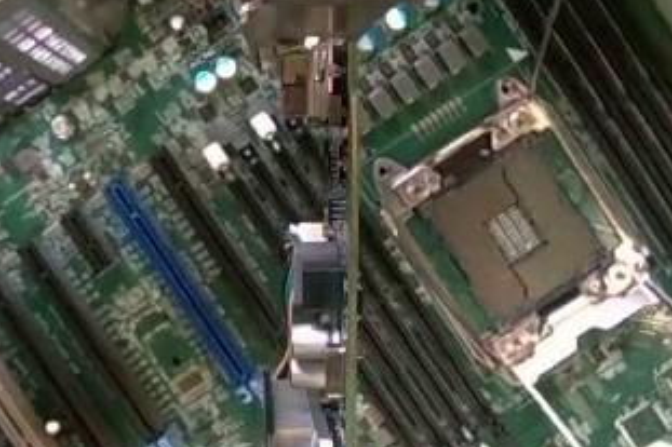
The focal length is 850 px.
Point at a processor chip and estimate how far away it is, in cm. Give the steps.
Position in the image: (523, 245)
Edge pixels: (475, 168), (557, 300)
Apparent size = sqrt((557 - 475)**2 + (300 - 168)**2) = 155 px
Real size ~ 5.9 cm
Distance = focal length * real size / apparent size = 850 * 5.9 / 155 = 32.4 cm
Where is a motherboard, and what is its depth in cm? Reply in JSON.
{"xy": [595, 294], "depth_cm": 31.7}
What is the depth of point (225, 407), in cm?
32.9
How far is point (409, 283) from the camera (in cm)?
32.0
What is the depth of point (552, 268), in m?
0.321
